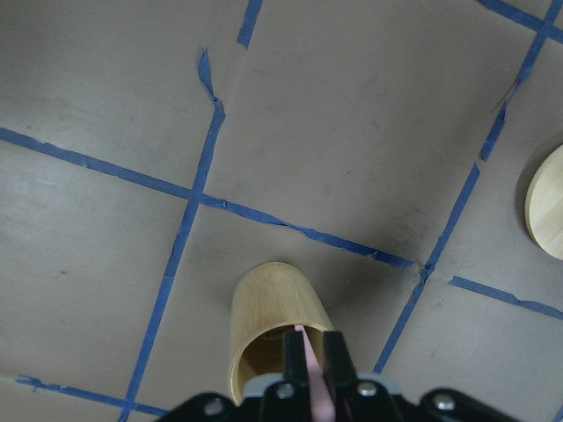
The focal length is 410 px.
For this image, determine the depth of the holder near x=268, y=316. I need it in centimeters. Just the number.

29

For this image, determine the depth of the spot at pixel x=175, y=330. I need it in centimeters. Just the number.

40

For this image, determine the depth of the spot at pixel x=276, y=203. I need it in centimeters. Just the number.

37

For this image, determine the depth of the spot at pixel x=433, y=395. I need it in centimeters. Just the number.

11

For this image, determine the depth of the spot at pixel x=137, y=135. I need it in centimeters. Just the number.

34

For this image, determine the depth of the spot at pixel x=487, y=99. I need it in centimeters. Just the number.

36

